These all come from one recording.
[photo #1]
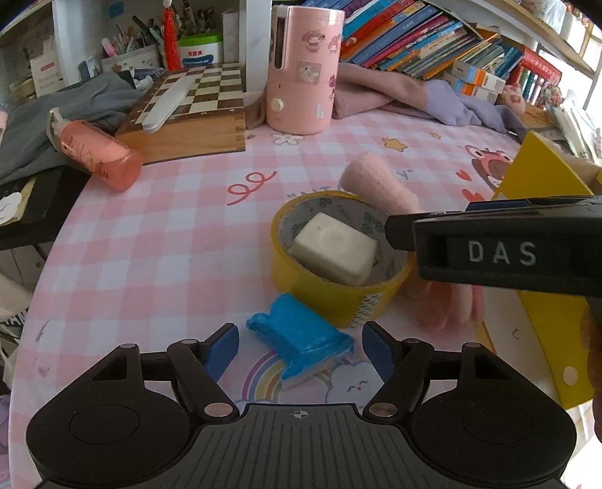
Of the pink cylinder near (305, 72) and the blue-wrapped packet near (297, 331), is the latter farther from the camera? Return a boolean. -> False
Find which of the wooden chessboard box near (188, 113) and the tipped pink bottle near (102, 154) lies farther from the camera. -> The wooden chessboard box
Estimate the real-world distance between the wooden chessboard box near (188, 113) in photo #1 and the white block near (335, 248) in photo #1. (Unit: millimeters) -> Approx. 228 mm
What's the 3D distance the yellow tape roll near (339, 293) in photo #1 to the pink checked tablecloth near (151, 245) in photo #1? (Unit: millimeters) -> Approx. 153 mm
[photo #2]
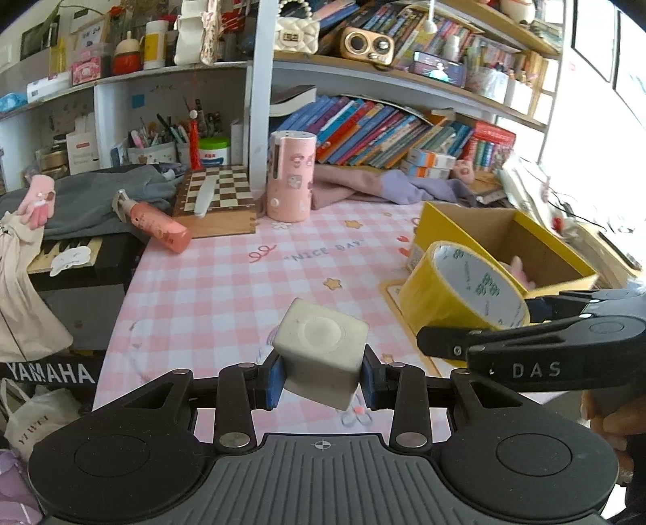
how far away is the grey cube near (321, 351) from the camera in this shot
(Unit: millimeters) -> Approx. 117 mm
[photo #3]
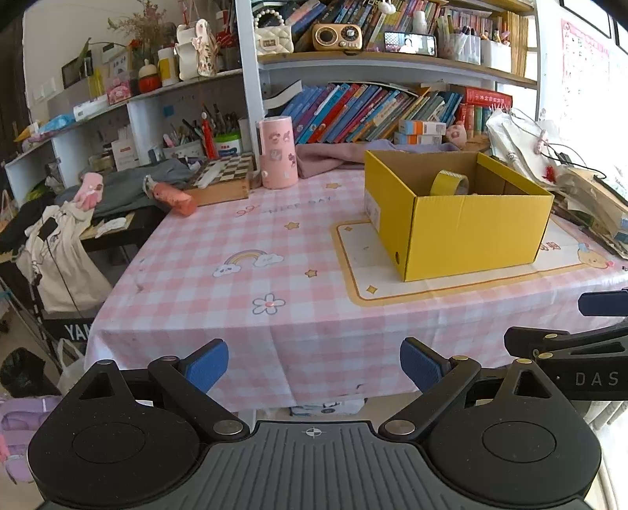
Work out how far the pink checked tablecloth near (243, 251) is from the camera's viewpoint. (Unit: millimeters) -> Approx. 444 mm
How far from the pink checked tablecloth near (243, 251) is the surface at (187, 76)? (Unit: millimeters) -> Approx. 529 mm
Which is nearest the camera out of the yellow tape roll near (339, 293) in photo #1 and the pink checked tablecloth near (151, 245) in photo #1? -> The yellow tape roll
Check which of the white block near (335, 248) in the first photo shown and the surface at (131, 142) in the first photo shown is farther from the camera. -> The surface at (131, 142) in the first photo shown
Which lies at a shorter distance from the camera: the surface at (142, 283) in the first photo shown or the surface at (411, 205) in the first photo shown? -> The surface at (411, 205) in the first photo shown
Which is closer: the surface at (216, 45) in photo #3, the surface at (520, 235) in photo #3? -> The surface at (520, 235) in photo #3
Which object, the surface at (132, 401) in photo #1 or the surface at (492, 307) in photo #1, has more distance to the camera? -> The surface at (492, 307) in photo #1
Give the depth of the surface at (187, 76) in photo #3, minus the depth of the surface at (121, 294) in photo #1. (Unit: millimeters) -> 403 mm
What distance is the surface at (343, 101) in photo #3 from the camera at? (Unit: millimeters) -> Approx. 761 mm
